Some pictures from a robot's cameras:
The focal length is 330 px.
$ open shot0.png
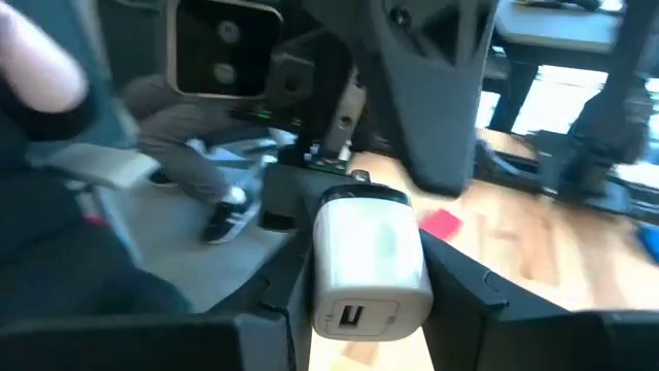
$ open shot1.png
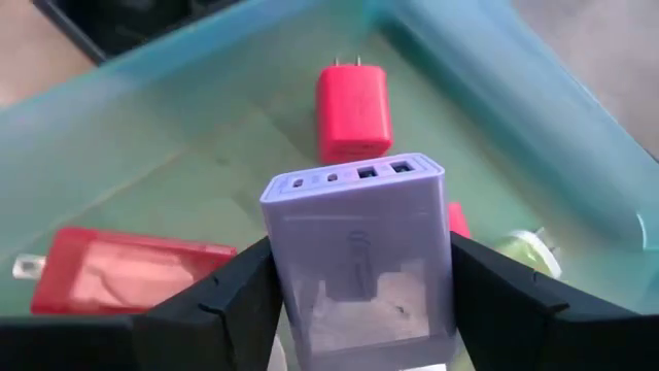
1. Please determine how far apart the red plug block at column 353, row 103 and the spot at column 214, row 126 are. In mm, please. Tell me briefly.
73 mm
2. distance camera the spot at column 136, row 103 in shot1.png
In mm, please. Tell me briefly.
Approximately 166 mm.
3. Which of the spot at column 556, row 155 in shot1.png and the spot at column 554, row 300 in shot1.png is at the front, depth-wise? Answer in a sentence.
That would be the spot at column 554, row 300 in shot1.png.
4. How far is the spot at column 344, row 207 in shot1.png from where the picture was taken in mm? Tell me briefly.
Around 80 mm.
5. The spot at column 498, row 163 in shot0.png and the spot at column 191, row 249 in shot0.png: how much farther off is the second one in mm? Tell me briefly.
Looks like 828 mm.
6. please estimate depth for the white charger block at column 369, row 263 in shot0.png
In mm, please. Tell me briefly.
Roughly 80 mm.
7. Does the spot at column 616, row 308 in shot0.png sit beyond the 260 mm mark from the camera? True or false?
True.
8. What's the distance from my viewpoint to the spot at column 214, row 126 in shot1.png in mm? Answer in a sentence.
Its depth is about 171 mm.
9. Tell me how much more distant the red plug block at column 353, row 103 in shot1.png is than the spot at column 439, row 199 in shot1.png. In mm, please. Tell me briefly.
Close to 74 mm.
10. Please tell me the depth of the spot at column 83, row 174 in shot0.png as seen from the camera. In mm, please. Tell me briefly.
Close to 581 mm.
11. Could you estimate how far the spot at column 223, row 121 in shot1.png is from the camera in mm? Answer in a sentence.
I'd say 173 mm.
